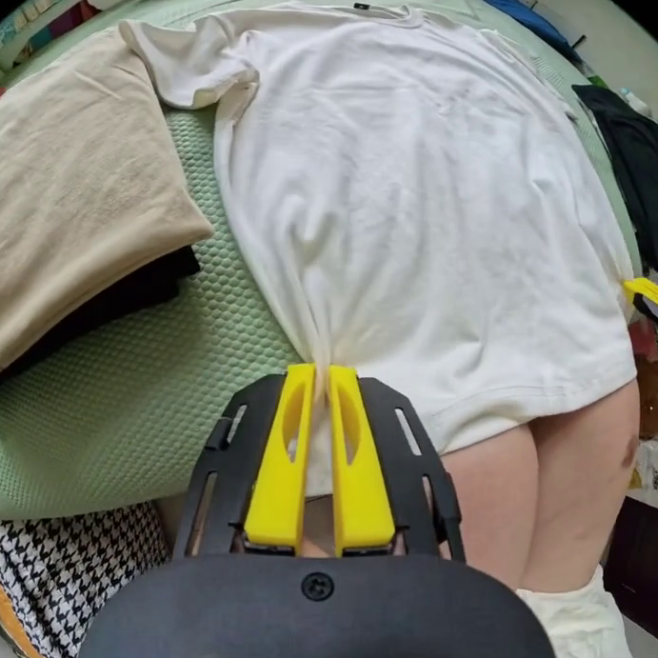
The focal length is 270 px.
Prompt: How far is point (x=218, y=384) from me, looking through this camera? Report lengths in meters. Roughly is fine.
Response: About 0.16 m.

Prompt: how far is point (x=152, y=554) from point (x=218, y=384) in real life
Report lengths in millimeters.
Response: Roughly 552 mm.

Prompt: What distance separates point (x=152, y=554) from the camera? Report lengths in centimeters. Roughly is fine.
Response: Somewhere near 35 cm.

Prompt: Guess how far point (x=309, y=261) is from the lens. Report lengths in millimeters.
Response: The camera is 177 mm from point (x=309, y=261).

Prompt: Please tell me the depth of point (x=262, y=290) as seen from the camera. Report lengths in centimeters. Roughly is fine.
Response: 17 cm.

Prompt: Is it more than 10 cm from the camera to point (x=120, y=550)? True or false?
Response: True

